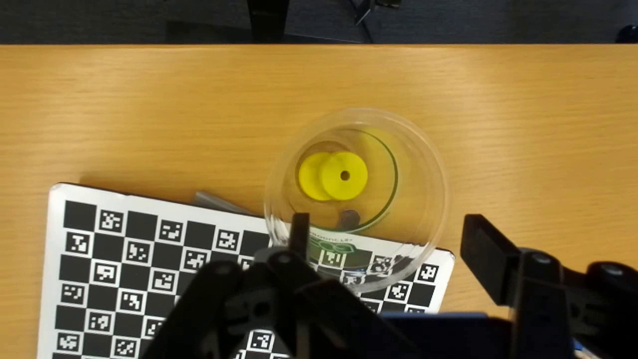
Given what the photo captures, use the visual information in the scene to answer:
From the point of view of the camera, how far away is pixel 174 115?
10.49 inches

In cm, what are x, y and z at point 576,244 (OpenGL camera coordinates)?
(22.9, -5.6, -32.8)

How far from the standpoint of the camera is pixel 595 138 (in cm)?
31.2

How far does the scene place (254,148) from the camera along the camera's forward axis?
0.28 m

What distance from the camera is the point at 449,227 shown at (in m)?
0.31

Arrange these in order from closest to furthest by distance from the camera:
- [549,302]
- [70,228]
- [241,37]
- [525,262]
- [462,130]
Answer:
[549,302], [525,262], [70,228], [462,130], [241,37]

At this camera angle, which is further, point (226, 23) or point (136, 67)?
point (226, 23)

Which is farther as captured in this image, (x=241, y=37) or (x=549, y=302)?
(x=241, y=37)

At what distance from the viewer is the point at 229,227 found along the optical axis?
0.869ft

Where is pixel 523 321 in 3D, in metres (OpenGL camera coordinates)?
(0.046, -0.032, -0.084)

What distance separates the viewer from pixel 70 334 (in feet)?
0.89

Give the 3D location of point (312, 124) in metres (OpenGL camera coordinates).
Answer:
(-0.006, 0.043, -0.280)

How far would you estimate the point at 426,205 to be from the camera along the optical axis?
0.30 metres

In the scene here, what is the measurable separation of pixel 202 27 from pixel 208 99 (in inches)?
38.13

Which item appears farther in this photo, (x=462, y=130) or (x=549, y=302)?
(x=462, y=130)

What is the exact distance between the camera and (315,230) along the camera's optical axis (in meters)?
0.28

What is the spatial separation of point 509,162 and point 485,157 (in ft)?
0.07

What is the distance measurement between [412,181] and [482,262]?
0.16 meters

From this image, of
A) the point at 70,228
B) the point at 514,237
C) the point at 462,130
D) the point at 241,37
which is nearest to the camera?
the point at 70,228

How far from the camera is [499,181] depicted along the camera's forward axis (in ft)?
1.01

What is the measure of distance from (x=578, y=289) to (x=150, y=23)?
4.192ft

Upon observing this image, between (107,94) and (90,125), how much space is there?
0.98 inches

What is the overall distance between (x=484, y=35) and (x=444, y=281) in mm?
1167
